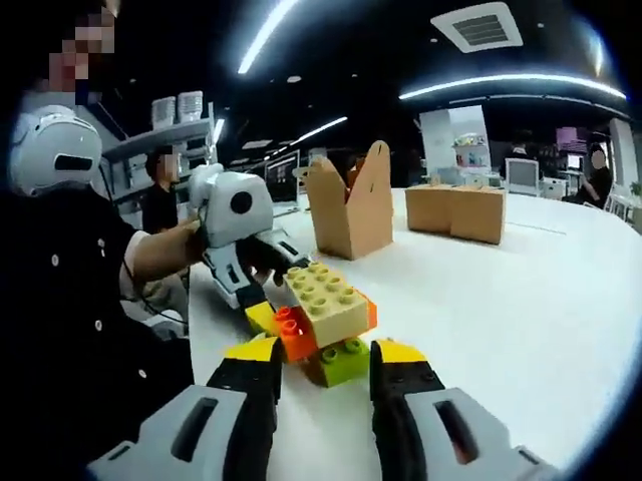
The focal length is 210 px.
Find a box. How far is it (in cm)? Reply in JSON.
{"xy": [351, 217], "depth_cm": 29.0}
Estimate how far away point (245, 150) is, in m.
5.335
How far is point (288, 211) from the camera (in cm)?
85.7
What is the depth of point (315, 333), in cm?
10.0
